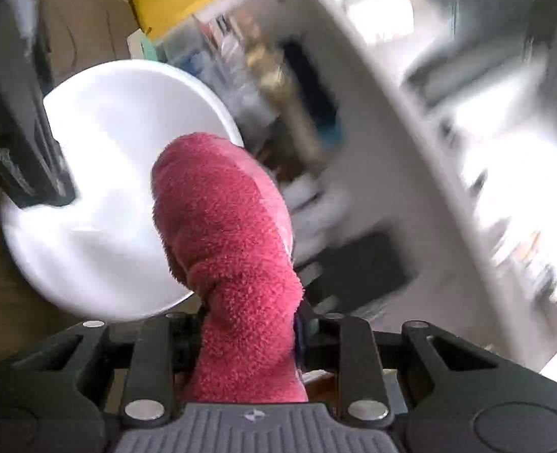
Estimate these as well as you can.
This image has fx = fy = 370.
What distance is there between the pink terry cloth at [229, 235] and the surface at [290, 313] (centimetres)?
2.9
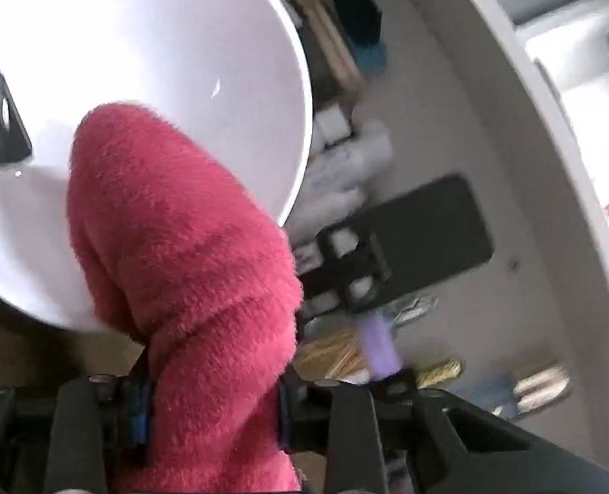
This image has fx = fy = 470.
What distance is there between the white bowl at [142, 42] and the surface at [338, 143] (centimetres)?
27.9
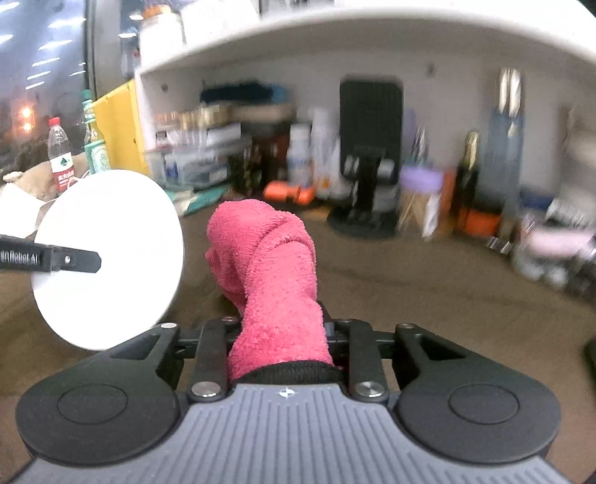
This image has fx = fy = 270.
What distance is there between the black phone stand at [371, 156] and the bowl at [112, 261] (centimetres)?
25.5
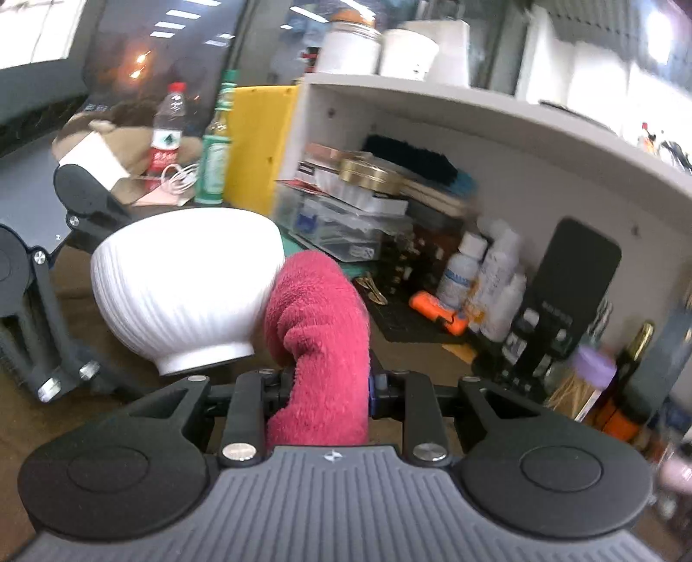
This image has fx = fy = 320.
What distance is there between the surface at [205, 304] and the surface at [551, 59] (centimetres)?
315.5
